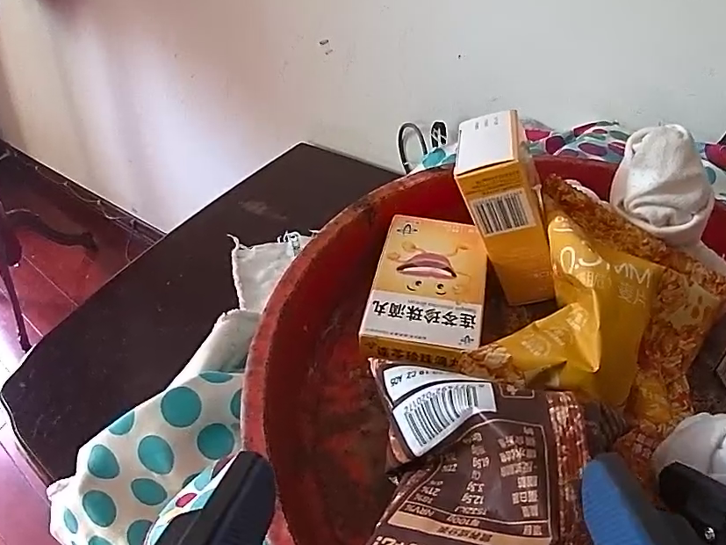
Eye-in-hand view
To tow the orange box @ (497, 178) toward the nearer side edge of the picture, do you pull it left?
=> no
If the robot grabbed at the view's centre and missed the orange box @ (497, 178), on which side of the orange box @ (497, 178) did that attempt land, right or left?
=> left
